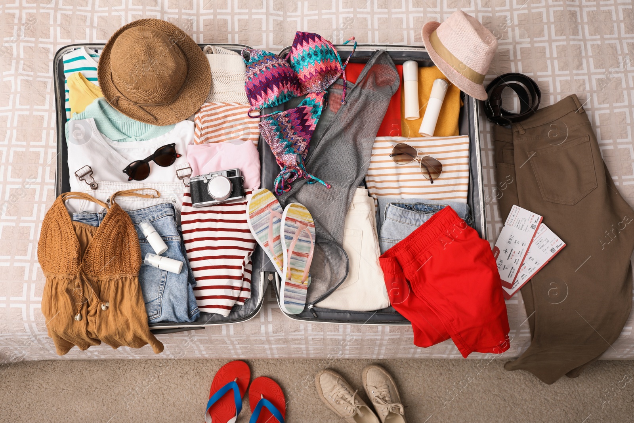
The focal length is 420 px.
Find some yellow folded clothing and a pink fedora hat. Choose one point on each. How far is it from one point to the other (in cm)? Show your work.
Yellow folded clothing: at (423, 98), depth: about 102.8 cm
Pink fedora hat: at (461, 50), depth: about 94.5 cm
Difference in the image plane: about 10.5 cm
Depth difference = 102.8 - 94.5 = 8.3 cm
Straight-line distance = sqrt(difference in the image plane^2 + depth difference^2) = sqrt(10.5^2 + 8.3^2) = 13.4 cm
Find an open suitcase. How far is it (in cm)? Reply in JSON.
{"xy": [269, 177], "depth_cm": 94.2}
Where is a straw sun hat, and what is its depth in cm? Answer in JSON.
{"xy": [153, 72], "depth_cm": 88.2}
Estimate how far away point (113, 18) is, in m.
1.123
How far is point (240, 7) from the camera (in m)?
1.144
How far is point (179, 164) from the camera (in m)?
0.962
